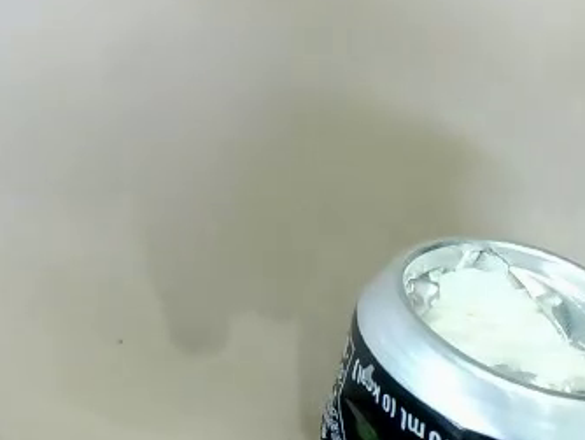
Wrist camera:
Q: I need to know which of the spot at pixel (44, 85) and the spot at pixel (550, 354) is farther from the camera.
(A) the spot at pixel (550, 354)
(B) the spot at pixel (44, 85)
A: B
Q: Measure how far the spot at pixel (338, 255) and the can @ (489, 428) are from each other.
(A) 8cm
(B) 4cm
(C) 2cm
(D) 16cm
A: A
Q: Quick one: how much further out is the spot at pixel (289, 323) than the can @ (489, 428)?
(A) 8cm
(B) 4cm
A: A
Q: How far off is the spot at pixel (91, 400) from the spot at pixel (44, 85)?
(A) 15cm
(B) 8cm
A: B
